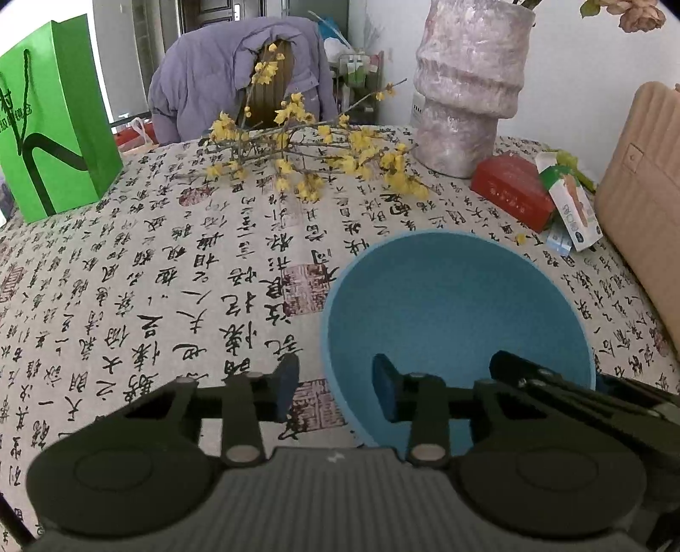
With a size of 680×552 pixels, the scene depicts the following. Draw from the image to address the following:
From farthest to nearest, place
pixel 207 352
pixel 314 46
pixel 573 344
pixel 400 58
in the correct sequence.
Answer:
pixel 400 58, pixel 314 46, pixel 207 352, pixel 573 344

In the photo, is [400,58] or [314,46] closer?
[314,46]

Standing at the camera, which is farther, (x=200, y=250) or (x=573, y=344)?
(x=200, y=250)

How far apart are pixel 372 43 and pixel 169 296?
7.183 feet

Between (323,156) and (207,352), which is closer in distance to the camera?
(207,352)

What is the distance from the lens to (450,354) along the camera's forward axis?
8.08 inches

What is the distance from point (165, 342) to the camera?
0.731 ft

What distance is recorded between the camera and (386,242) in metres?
0.189

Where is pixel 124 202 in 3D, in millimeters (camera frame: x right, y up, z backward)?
(-287, 109, -350)

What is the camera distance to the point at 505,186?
33.8cm

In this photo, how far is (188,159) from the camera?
41.9 cm

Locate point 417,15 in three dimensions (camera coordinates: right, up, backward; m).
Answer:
(0.374, 1.236, -1.043)

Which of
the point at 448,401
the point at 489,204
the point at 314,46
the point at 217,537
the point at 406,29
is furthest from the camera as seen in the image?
the point at 406,29

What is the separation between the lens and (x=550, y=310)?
0.170 metres

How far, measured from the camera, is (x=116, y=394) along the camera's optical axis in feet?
0.620

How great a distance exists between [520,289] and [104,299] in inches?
13.87

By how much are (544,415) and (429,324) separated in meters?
0.145

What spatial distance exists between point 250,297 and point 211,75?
93.1 centimetres

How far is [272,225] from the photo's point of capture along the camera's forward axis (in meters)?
0.315

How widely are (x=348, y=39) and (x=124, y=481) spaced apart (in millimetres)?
3038

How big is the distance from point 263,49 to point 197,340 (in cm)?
97.5

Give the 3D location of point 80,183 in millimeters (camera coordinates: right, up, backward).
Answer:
(-367, 142, -327)

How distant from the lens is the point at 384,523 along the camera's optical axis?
4.0 cm
